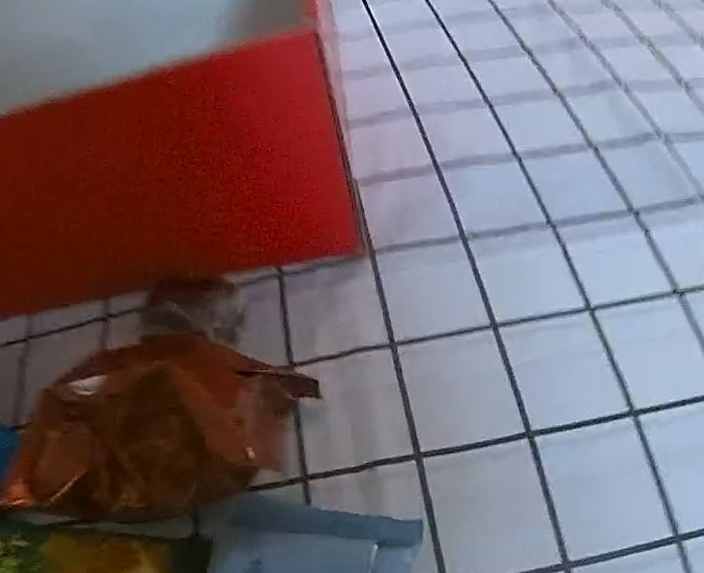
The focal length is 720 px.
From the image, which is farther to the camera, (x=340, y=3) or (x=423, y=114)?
(x=340, y=3)

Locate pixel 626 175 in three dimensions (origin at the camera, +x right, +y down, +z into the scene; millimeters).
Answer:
(123, -54, 307)

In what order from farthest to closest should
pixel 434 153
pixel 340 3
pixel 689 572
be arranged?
pixel 340 3 > pixel 434 153 > pixel 689 572

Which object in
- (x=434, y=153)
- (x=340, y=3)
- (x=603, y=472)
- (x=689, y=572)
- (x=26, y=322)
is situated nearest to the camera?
(x=689, y=572)

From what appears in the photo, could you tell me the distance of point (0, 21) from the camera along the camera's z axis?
1.272ft

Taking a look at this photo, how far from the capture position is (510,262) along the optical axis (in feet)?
0.916

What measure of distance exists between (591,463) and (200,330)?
139 millimetres

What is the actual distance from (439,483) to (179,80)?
15.0 cm

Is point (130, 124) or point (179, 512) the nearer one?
point (179, 512)

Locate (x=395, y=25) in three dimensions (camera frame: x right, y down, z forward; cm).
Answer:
(2.7, -16.0, 41.8)

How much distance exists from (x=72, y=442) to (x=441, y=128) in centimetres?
22.7

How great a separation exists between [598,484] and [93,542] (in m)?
0.163

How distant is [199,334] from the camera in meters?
0.224

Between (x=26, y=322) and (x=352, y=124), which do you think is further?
(x=352, y=124)

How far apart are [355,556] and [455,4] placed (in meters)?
0.358

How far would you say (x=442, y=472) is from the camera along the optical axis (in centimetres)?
22.2

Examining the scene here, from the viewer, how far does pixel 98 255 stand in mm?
274

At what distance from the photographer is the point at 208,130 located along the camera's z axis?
232 millimetres

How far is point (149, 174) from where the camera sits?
24.4cm

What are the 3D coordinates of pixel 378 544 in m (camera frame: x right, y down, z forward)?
(0.008, 0.071, 0.190)

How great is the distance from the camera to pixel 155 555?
0.204m

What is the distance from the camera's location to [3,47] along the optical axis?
1.313ft

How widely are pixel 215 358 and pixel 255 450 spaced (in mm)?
40
